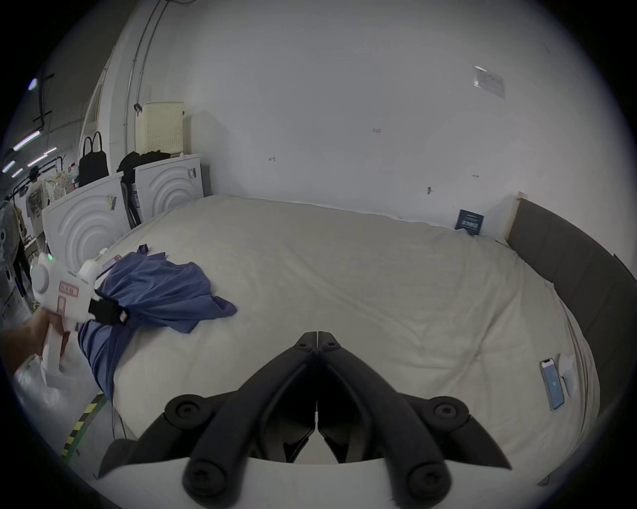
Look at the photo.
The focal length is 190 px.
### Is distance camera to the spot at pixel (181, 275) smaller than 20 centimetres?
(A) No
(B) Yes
A

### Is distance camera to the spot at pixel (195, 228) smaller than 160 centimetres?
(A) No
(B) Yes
B

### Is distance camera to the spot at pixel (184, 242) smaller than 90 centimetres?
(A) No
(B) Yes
B

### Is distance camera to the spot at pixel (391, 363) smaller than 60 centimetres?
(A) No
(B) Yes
B

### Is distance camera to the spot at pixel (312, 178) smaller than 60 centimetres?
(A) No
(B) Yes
A

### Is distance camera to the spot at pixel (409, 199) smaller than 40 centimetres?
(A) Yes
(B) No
B

